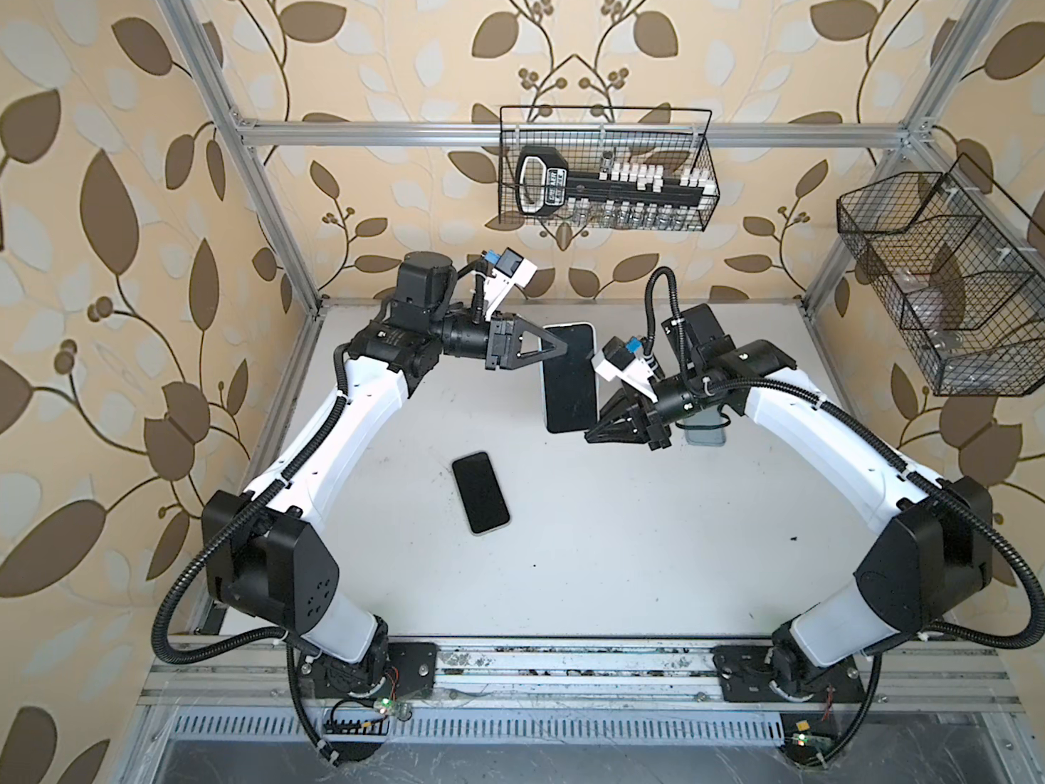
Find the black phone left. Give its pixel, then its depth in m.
(482, 496), 0.920 m
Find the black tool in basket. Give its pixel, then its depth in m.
(545, 182), 0.847 m
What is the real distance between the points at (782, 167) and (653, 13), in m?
0.389
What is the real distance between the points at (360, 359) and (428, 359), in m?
0.074
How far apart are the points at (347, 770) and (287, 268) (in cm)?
92.6
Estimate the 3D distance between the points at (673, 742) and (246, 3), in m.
1.230
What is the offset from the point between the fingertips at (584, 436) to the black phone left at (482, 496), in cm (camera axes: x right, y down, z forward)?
-15.8, 13.7, 20.2
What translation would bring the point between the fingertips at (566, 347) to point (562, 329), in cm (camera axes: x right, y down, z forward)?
-0.5, -2.4, 0.1
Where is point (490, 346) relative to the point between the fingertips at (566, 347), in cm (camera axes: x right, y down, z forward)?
-9.3, -0.1, -4.8
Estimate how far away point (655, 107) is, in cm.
91.1
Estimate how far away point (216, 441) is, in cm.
91.2
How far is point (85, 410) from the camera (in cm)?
64.4
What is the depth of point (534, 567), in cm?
85.6
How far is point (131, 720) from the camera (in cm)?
72.6
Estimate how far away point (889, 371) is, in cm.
100.4
